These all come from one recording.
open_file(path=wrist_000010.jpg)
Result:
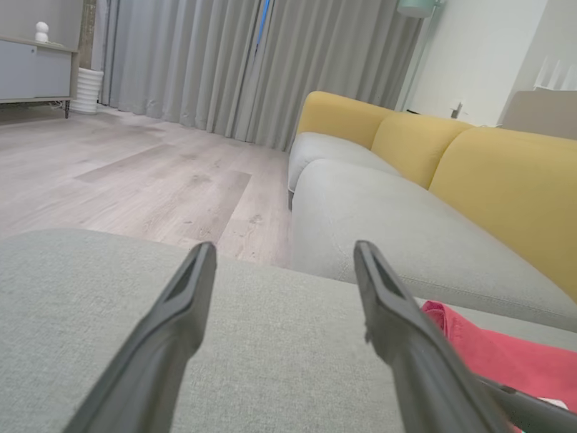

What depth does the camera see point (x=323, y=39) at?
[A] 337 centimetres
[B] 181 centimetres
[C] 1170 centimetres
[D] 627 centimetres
[A]

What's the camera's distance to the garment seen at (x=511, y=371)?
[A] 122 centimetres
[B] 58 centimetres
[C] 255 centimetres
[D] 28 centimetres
[D]

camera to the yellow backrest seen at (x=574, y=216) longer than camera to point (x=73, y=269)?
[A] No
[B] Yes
[B]

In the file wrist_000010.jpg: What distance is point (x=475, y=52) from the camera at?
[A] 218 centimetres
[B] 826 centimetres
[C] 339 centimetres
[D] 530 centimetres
[A]

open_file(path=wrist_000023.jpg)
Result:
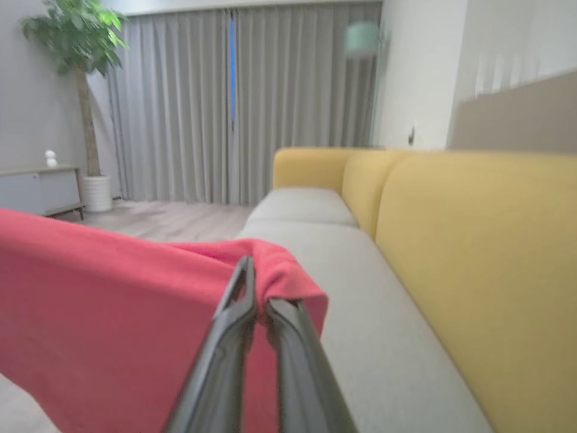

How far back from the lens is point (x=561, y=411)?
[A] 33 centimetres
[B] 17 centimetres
[A]

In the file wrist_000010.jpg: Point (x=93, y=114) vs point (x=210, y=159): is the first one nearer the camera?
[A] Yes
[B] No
[B]

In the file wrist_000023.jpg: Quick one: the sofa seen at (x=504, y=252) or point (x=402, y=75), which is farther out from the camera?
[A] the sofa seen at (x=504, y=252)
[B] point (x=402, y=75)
[B]

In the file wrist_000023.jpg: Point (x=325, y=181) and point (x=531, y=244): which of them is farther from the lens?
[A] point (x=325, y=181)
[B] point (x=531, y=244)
[A]

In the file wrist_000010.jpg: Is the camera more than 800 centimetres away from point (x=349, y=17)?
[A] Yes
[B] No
[B]

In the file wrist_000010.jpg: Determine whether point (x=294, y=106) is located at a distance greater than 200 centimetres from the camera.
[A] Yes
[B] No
[A]

